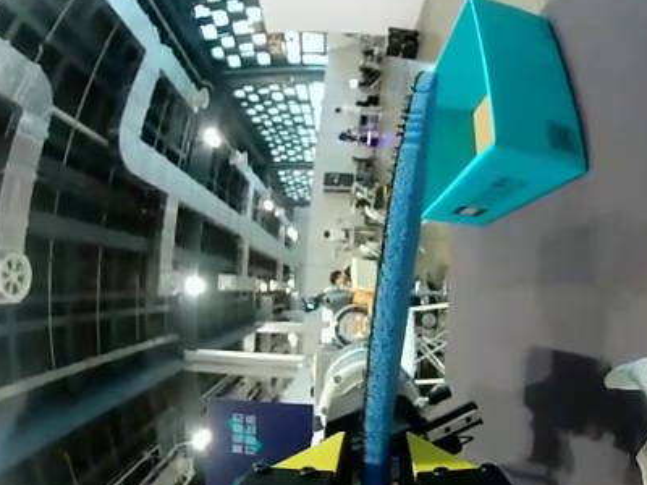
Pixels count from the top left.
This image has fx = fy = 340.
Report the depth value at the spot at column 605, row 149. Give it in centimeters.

29.5 centimeters

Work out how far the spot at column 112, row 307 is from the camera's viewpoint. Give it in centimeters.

494.0 centimeters

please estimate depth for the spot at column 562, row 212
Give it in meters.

0.392 meters

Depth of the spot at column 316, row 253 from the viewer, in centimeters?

710.5 centimeters

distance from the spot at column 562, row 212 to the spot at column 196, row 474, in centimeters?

854.0 centimeters

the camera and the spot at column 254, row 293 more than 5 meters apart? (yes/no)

yes

